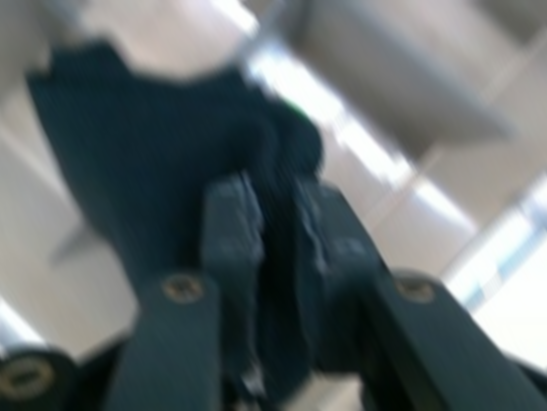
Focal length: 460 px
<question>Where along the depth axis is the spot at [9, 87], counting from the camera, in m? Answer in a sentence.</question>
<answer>The spot at [9, 87] lies at roughly 0.173 metres from the camera.</answer>
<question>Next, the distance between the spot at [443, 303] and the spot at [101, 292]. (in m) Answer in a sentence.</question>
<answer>The distance separating the spot at [443, 303] and the spot at [101, 292] is roughly 0.140 metres.</answer>
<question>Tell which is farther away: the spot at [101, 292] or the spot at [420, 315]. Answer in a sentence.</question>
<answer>Out of the spot at [101, 292] and the spot at [420, 315], the one further from the camera is the spot at [101, 292].</answer>
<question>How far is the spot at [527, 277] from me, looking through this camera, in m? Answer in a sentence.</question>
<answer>Seen from the camera, the spot at [527, 277] lies at a depth of 0.178 metres.</answer>
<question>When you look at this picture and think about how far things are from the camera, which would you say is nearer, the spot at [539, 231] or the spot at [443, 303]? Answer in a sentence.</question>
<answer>Measured from the camera, the closer of the spot at [539, 231] and the spot at [443, 303] is the spot at [443, 303].</answer>
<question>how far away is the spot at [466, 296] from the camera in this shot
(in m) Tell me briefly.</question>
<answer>The spot at [466, 296] sits 0.101 metres from the camera.</answer>
